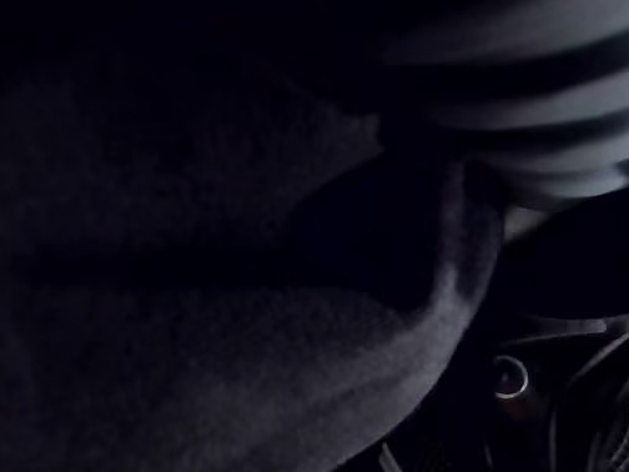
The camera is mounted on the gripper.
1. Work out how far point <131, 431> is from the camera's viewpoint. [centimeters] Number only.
8.0
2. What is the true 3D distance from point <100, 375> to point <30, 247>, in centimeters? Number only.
2.9
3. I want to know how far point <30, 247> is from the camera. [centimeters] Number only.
8.2
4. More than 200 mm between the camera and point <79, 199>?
no
